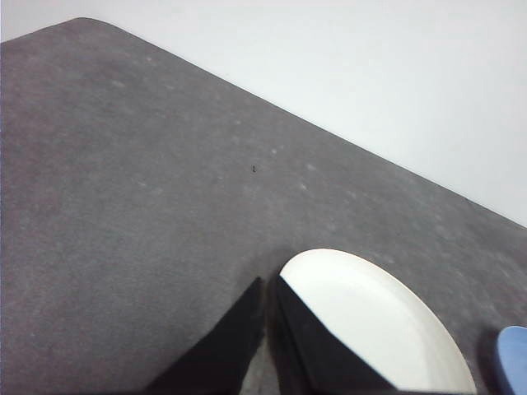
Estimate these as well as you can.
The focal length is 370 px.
Left or right of the gripper: the white plate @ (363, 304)? Tell me briefly. Answer: Confirmed: right.
Give the along-axis distance from the fingertip plane to the white plate. Give it in millimetres. No need to be exact. Tell me briefly. Answer: 215 millimeters ahead.
up or down in the cam view to aim at the white plate
Tell me briefly. Answer: Camera frame says down.
